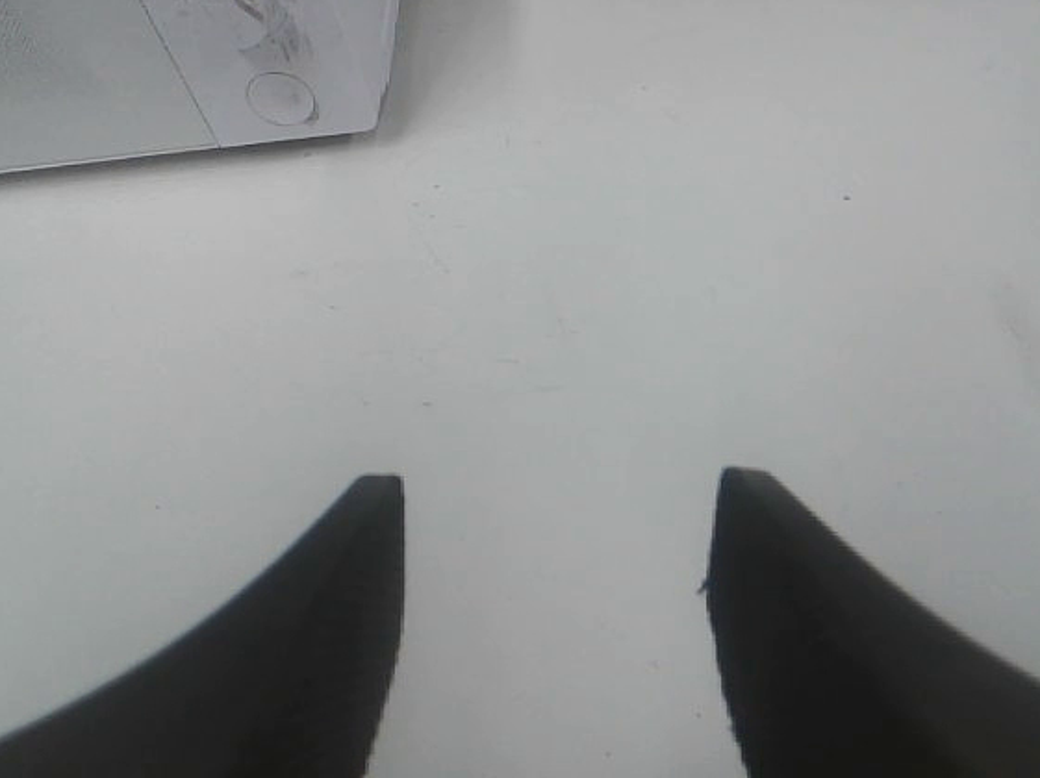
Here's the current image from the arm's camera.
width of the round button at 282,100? 3.5 cm
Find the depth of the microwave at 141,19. 46.7 cm
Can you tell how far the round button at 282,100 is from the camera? 50.9 cm
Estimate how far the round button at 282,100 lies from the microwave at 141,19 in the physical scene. 7.7 cm
